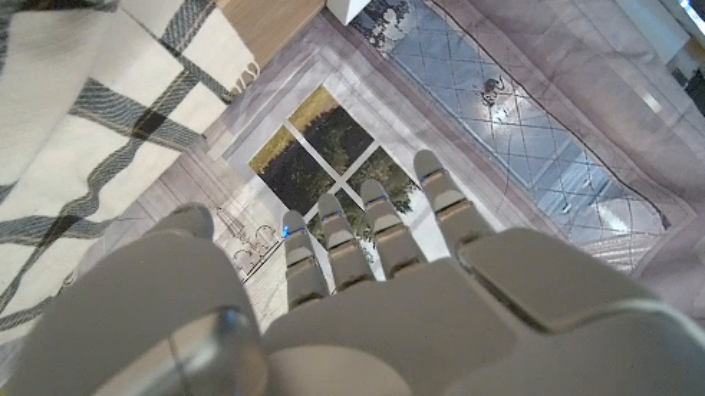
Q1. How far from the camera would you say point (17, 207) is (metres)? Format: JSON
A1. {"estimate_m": 0.276}

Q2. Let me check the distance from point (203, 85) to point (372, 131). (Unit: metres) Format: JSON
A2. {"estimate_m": 0.253}

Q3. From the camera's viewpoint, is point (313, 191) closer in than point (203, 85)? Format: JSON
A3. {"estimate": false}

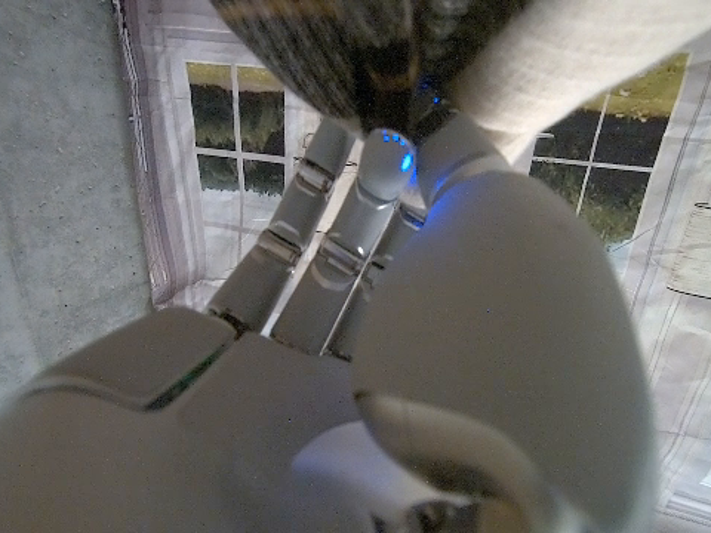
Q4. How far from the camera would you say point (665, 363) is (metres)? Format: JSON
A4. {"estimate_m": 0.457}

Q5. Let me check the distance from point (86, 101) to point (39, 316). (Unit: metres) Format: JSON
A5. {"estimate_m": 0.347}

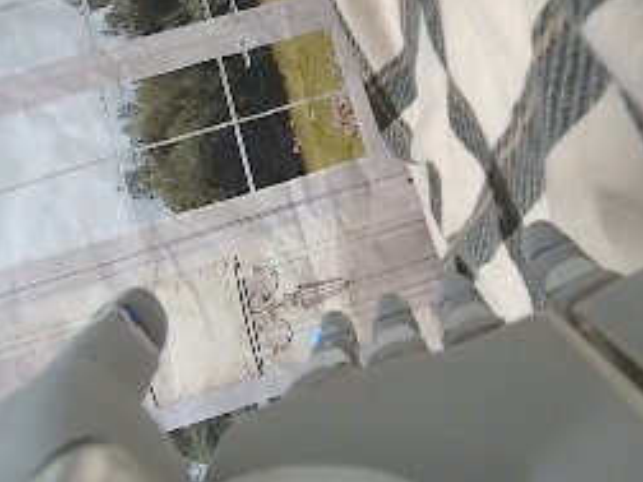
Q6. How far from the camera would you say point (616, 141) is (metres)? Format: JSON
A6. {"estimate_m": 0.188}

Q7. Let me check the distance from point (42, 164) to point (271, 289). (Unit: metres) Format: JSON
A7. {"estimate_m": 0.274}

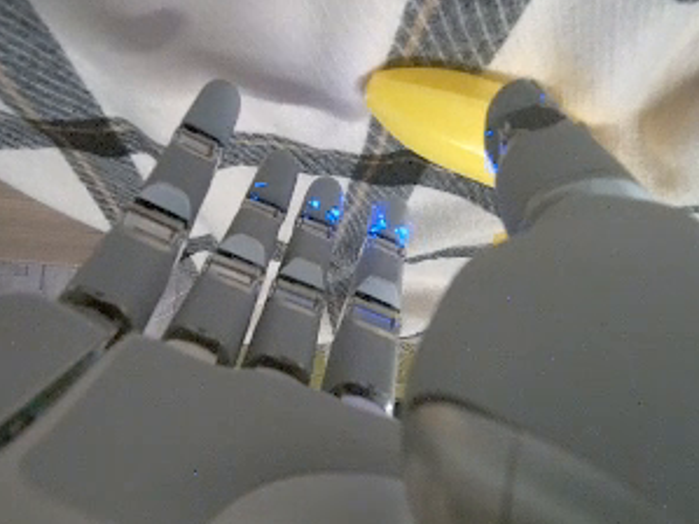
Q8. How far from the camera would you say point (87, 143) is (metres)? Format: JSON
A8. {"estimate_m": 0.258}

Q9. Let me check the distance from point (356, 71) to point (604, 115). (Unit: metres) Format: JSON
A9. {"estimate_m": 0.105}

